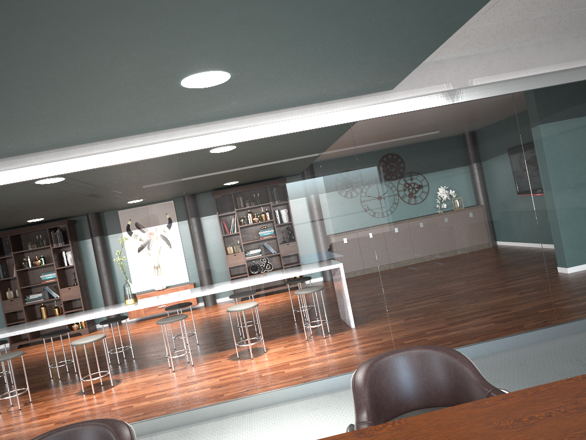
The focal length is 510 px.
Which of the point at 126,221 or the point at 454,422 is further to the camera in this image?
the point at 126,221

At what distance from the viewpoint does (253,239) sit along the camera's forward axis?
3626 mm

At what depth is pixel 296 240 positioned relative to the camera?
366 centimetres

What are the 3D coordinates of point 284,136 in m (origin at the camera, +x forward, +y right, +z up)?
(3.66, -0.06, 0.60)

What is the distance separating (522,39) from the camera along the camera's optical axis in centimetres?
356

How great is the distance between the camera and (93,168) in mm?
3503

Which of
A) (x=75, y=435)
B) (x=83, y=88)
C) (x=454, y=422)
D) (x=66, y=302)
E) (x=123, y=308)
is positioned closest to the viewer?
(x=454, y=422)

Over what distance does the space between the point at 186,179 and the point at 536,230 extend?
2.63m

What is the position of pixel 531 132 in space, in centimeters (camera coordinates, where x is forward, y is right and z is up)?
(385, 181, 67)

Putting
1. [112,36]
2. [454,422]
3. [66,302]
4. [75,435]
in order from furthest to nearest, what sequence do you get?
[66,302] → [112,36] → [75,435] → [454,422]

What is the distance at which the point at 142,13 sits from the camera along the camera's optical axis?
1665 millimetres

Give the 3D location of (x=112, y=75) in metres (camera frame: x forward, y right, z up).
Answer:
(2.20, -0.78, 0.62)

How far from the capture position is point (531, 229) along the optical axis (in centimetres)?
384

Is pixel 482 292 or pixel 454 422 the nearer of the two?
pixel 454 422

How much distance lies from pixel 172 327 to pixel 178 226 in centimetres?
72

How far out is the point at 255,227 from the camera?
3.63 metres

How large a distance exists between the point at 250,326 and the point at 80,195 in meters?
3.55

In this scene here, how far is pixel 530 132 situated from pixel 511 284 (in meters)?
1.16

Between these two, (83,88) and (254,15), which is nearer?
(254,15)

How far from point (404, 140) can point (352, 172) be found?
46 centimetres

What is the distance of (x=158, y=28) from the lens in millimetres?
1809

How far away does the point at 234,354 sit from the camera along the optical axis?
3.60 metres

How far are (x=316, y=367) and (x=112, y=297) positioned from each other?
6.29 m
